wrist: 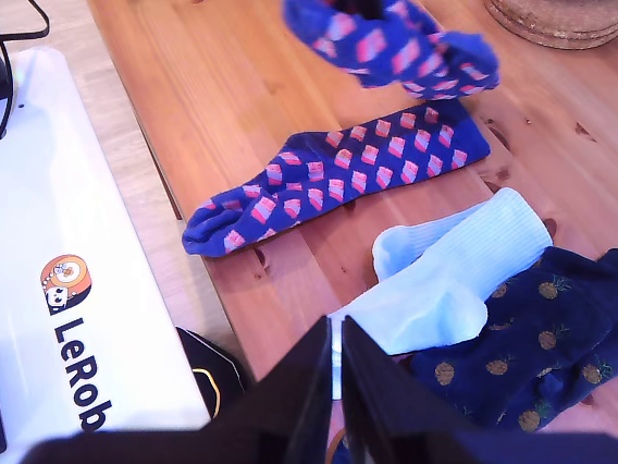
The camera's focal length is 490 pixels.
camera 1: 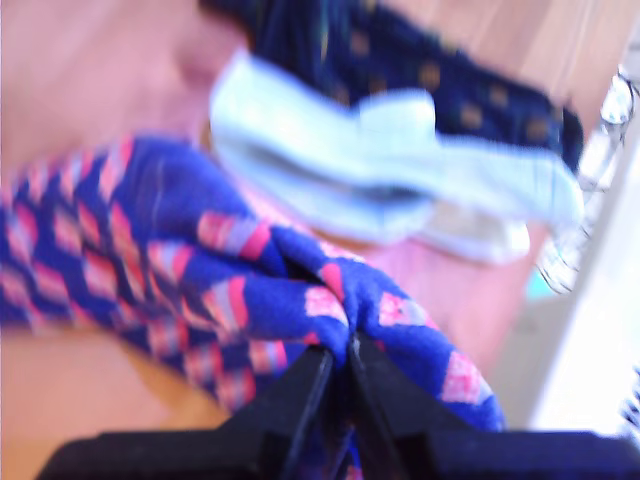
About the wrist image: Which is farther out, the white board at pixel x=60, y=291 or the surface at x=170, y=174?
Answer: the surface at x=170, y=174
